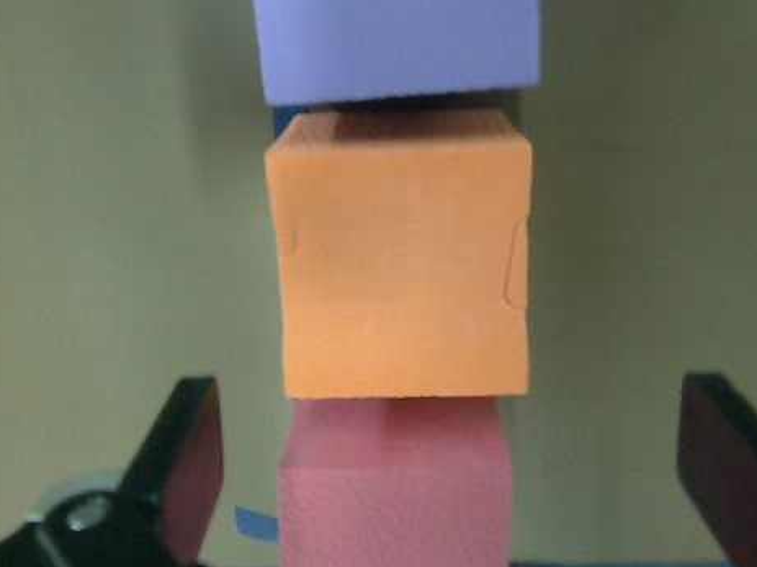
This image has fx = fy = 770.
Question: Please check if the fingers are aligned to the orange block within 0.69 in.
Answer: No

